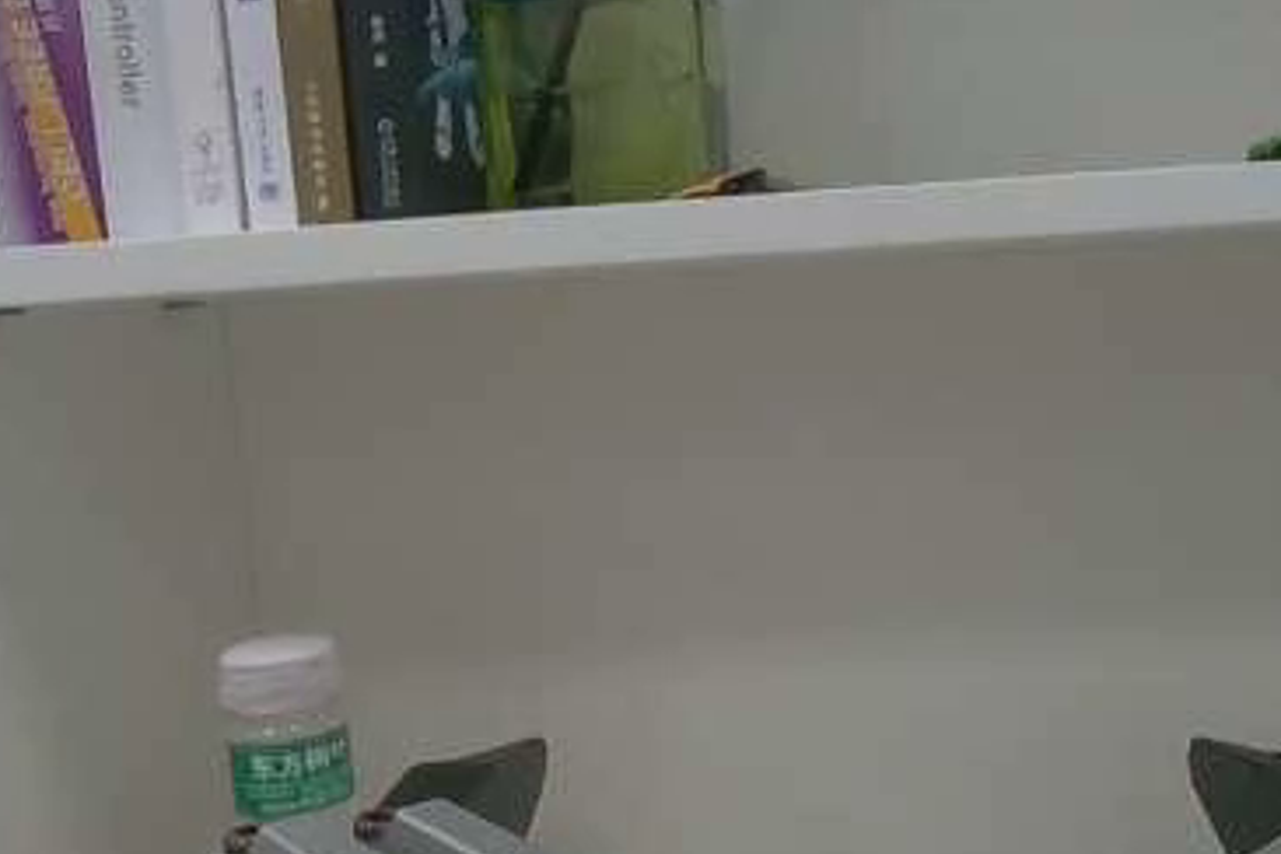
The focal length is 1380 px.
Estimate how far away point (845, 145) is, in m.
0.649
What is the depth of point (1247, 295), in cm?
65.0
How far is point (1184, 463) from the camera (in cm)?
66.1
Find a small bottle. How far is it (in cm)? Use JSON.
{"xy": [603, 64], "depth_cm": 52.7}
